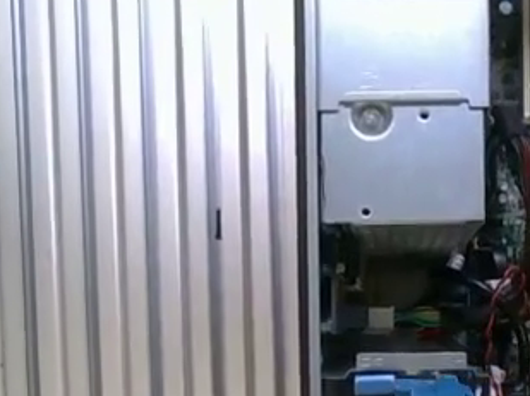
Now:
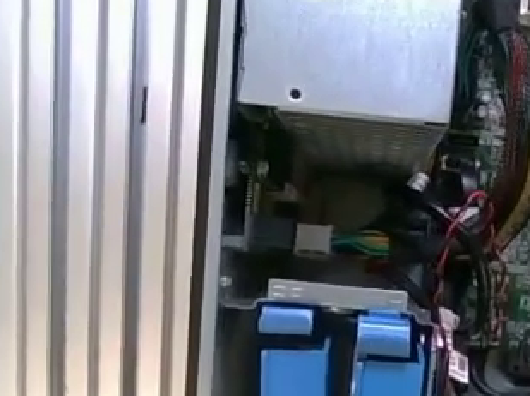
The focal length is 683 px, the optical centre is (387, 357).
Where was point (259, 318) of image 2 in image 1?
[353, 385]
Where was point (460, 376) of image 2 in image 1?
out of view
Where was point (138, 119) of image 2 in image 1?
[215, 235]
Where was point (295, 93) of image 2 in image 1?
[366, 211]
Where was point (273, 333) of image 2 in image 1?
out of view
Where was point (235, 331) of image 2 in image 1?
out of view
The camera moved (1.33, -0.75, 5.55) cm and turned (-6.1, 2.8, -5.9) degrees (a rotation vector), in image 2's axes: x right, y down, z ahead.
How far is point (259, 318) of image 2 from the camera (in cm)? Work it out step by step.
Match in image 1: (353, 385)
Lens distortion: small
Corrected for the turn = (353, 385) rotated by (6.1, -2.8, 5.9) degrees = (320, 307)
Disparity in x = 320 - 259 = 61 px
Pixels from centre = 320 - 387 = -67 px
Depth = (focal length · move right - pixels from centre · move ahead) / disparity = (683 · 1.33 - (-67) · 5.55) / 61 = (908.39 - (-371.85)) / 61 = 1280.24 / 61 = 21.0 cm
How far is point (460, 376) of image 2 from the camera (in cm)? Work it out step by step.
Match in image 1: out of view, so can't triangulate
Estimated depth ≈ 31.3 cm
